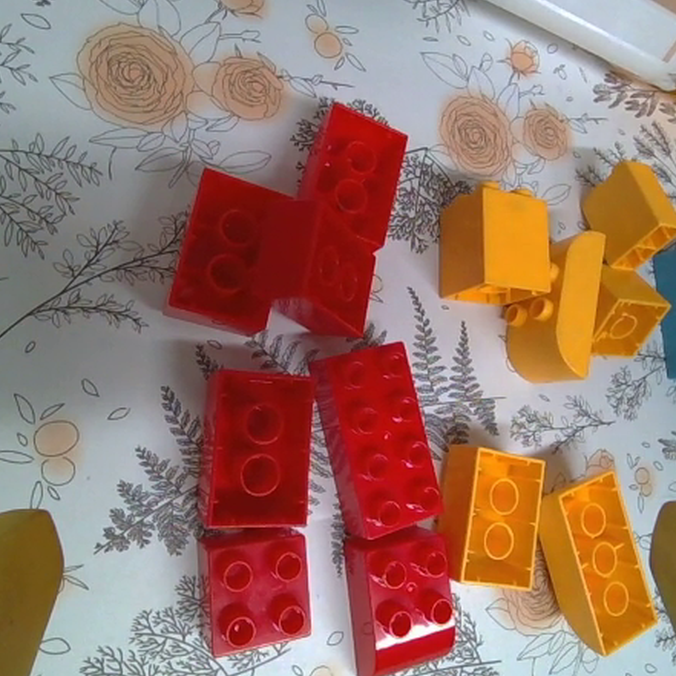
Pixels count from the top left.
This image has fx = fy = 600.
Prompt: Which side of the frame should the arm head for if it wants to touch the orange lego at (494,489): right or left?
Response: Right.

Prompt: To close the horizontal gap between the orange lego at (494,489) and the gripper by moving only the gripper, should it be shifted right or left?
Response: Right.

